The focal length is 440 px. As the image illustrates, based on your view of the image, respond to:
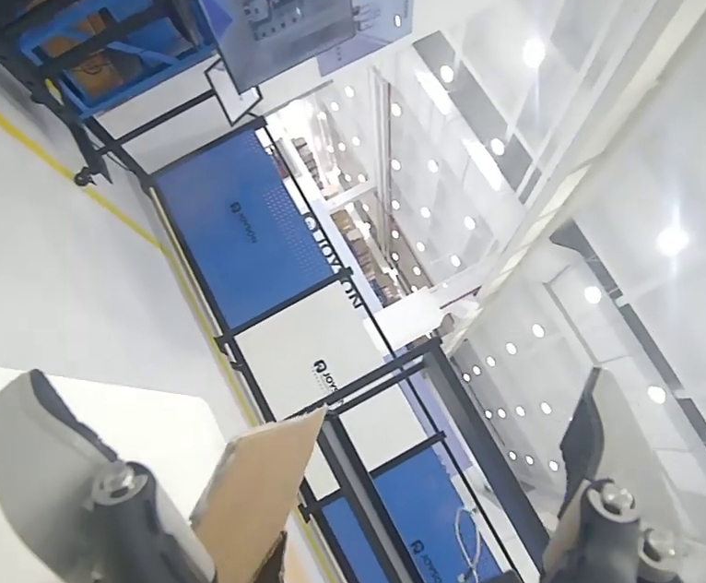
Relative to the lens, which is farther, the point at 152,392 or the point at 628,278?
the point at 628,278

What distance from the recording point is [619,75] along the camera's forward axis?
175.20 inches

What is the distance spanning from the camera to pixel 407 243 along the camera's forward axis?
567.9 centimetres

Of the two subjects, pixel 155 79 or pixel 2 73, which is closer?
pixel 2 73

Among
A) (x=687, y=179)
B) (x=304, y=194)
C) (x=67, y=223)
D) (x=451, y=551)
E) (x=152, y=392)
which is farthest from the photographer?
(x=687, y=179)

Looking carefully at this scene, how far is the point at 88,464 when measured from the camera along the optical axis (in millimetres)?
82

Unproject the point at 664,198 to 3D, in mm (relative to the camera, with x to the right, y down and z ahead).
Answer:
(3333, -1008, 4630)

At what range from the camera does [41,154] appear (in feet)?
7.558

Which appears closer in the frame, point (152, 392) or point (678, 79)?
point (152, 392)

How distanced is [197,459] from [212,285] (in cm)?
296.7

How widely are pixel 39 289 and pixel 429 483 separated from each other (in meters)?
2.501

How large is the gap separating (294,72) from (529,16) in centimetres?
251.1

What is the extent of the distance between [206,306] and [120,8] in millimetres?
1877

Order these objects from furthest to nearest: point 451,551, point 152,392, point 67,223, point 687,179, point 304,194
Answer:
point 687,179, point 304,194, point 451,551, point 67,223, point 152,392

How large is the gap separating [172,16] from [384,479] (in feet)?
9.724

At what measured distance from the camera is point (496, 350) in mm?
6000

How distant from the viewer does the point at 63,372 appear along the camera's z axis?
1.553 metres

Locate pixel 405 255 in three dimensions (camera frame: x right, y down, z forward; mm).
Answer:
(665, -449, 5623)

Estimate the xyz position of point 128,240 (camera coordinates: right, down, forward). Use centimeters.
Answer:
(-138.5, -31.2, 283.4)

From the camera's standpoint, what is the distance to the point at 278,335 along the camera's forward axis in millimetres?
3325

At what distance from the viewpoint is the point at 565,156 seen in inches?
183.98

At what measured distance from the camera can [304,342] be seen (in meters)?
3.288

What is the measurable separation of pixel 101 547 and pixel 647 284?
594.6cm
